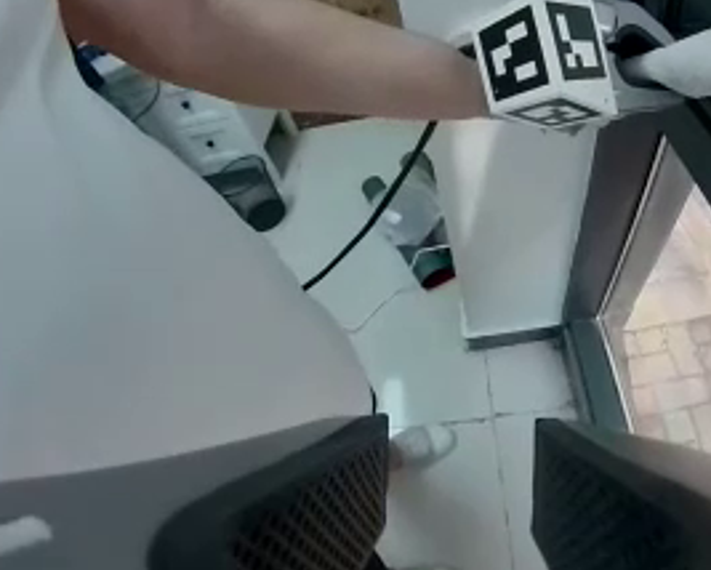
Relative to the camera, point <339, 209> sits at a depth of 1.548 m.
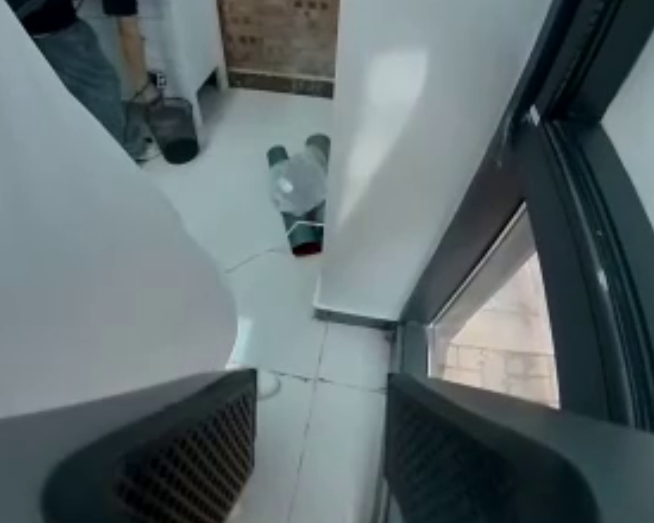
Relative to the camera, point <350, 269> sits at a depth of 0.890 m.
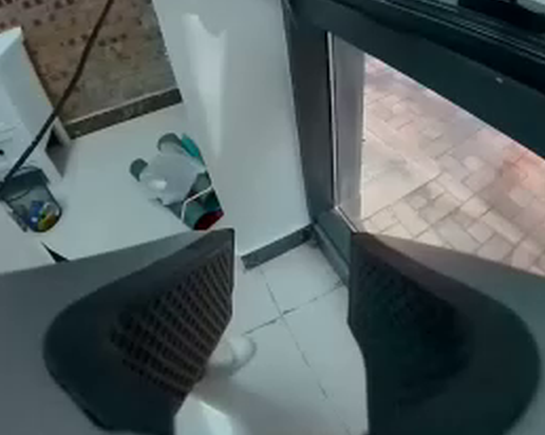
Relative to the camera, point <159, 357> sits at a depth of 0.085 m.
